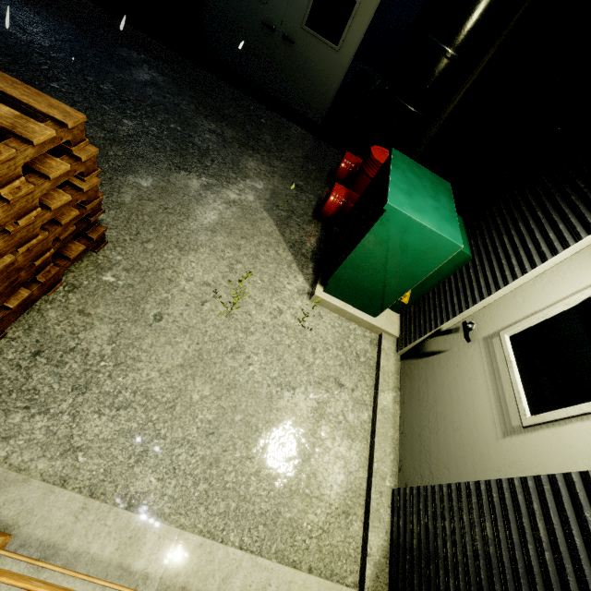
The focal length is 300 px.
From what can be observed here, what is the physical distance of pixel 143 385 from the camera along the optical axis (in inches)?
97.9

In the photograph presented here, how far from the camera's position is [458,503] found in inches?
83.4

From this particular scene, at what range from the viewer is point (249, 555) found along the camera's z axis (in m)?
2.05

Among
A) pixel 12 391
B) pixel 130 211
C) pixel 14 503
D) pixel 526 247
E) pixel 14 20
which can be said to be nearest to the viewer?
pixel 14 503

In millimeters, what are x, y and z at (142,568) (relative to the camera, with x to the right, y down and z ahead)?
(-935, 1670, 1809)

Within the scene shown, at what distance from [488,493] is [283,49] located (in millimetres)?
7517

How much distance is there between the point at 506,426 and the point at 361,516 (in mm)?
1462

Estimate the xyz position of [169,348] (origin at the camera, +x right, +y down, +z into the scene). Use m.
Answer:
(-1.17, 0.49, 2.74)

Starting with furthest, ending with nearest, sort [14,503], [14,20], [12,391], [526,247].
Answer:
[14,20]
[526,247]
[12,391]
[14,503]

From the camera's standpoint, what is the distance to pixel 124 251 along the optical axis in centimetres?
310

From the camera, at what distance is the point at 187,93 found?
5.35m

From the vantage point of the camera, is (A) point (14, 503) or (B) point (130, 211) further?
(B) point (130, 211)

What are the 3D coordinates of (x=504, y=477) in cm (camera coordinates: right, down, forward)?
(141, 123, 199)

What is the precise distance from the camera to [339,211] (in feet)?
14.8

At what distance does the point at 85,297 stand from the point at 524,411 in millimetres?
3643

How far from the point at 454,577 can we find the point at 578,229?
261cm

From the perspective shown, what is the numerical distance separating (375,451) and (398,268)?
188 centimetres

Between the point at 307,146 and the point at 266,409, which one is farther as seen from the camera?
the point at 307,146

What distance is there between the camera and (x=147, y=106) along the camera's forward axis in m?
4.64

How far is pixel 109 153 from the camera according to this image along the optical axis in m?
3.77

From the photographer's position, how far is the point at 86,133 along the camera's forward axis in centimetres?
380

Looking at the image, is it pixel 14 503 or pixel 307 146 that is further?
pixel 307 146

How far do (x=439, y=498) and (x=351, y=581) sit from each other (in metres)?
0.96
